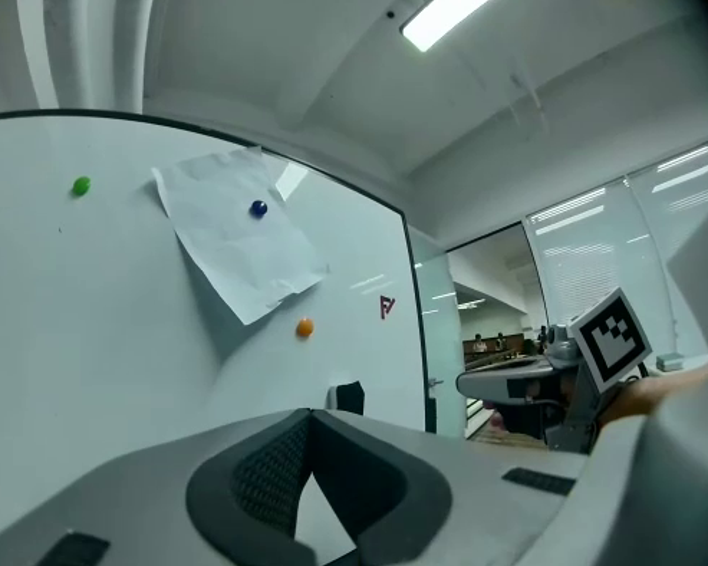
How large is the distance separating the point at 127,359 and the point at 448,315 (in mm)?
2558

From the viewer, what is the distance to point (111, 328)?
6.43 inches

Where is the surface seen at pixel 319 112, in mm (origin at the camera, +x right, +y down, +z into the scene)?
(-278, -1735, 1917)

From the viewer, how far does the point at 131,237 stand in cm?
20.5

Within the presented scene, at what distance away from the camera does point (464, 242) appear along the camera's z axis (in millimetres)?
2519

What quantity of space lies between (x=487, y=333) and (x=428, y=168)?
237.4 cm

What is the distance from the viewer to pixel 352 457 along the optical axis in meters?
0.069

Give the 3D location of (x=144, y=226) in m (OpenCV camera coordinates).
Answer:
(-0.293, -0.091, 0.221)

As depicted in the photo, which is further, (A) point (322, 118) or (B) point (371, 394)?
(A) point (322, 118)

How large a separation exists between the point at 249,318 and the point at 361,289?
0.266 m

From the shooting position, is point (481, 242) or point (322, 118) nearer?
point (322, 118)

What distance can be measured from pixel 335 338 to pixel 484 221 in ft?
8.443

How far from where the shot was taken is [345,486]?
2.69 inches

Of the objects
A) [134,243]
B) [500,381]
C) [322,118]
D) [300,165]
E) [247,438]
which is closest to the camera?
[247,438]

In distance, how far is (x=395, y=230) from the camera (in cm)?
65.5

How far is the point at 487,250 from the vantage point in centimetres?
260.2

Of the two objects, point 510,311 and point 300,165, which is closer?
point 300,165

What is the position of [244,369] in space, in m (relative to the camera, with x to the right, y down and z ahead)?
(-0.154, 0.125, 0.270)

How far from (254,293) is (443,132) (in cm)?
294.5

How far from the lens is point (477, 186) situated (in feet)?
7.756

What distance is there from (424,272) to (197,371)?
220.3cm

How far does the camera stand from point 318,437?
8.6 centimetres

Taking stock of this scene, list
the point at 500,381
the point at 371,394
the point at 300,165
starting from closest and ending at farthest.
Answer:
1. the point at 500,381
2. the point at 371,394
3. the point at 300,165
